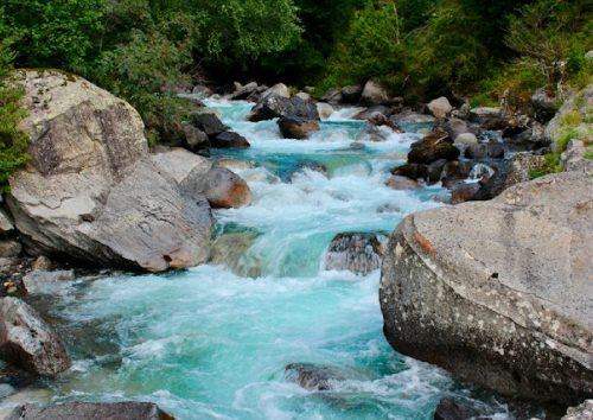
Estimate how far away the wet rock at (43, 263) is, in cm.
1002.3
